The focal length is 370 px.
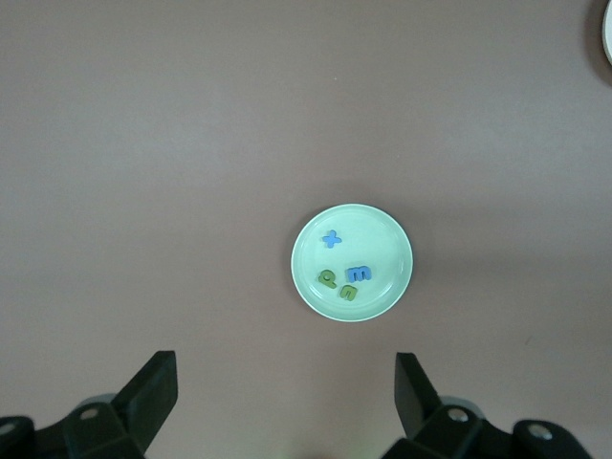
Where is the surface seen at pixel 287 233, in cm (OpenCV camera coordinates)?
(-3.7, 0.0, 62.8)

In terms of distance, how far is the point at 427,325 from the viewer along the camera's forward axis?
0.658 meters

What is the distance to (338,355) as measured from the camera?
2.186ft

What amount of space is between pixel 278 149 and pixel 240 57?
0.502 feet

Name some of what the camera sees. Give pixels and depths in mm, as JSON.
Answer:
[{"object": "green plate", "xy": [391, 242], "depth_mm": 623}]

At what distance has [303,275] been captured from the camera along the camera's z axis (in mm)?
629

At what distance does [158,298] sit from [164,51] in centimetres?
40.7

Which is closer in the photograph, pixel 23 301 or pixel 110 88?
pixel 110 88

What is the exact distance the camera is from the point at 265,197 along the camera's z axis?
618 millimetres

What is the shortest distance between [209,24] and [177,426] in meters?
0.704

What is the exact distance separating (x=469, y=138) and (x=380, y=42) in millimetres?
210

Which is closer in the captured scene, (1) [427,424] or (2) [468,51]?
(1) [427,424]

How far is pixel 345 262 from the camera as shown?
631 mm

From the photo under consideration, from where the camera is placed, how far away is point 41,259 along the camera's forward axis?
0.630 meters

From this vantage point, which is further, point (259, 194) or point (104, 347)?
point (104, 347)

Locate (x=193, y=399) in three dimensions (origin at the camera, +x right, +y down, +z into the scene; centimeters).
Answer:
(-21.3, 30.6, 68.0)

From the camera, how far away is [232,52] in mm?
577

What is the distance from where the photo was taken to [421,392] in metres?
0.119
